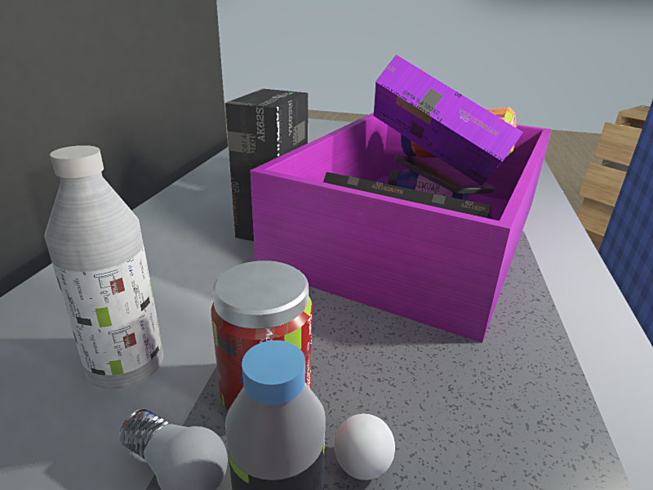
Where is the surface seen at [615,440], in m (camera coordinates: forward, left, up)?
(0.341, -0.214, -0.145)

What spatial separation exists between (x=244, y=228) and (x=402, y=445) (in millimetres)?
346

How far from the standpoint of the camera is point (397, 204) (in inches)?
16.26

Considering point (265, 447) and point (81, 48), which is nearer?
point (265, 447)

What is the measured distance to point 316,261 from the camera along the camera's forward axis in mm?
487

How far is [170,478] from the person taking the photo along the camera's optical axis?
26.8 cm

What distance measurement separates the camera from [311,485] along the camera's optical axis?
9.35 inches

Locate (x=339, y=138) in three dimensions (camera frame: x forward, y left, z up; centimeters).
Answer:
(62.3, -1.7, 14.5)

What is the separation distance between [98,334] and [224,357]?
0.342 feet

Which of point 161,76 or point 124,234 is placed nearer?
point 124,234

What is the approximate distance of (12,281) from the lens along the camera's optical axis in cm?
66.3

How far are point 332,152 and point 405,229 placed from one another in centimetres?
23.3

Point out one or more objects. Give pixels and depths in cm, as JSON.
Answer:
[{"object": "bottle", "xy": [275, 423], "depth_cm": 21.5}, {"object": "phone", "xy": [443, 175], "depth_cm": 62.6}, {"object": "ball", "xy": [364, 447], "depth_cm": 28.7}, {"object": "bulb", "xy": [176, 452], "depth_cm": 27.3}]

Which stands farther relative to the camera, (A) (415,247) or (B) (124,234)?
(A) (415,247)

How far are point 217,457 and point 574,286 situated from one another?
43.5 cm

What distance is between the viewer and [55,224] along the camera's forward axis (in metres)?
0.311

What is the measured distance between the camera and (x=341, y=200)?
440mm

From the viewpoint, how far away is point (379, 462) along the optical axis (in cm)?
28.7
